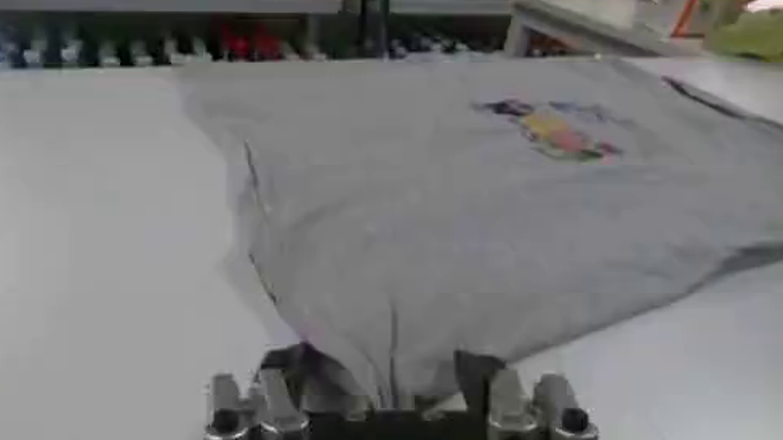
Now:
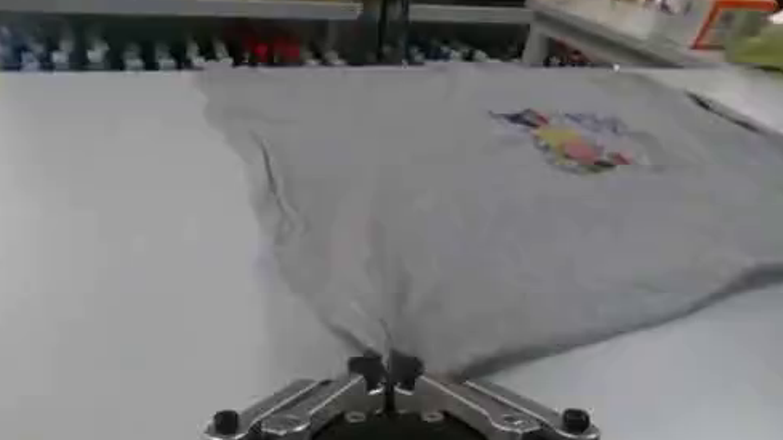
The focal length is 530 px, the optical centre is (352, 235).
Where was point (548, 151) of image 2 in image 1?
[535, 140]
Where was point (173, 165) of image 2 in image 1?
[150, 162]
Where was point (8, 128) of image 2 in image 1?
out of view
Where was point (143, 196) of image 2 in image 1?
[118, 194]
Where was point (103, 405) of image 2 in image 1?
[76, 416]
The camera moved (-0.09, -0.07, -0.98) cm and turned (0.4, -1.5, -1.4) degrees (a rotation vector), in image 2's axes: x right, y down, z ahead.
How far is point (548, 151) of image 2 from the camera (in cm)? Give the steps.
In image 1: (535, 140)
Lens distortion: small
Without the rotation = (535, 140) rotated by (-0.4, 1.5, 1.4) degrees = (553, 148)
Shift in x = 553 - 548 = 5 px, too small to triangulate
Depth by eye ≈ 47.2 cm
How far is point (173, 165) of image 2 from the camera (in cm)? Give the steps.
In image 1: (150, 162)
Lens distortion: small
Without the rotation = (150, 162) rotated by (-0.4, 1.5, 1.4) degrees = (168, 162)
Shift in x = 168 - 173 = -5 px, too small to triangulate
Depth by eye ≈ 38.7 cm
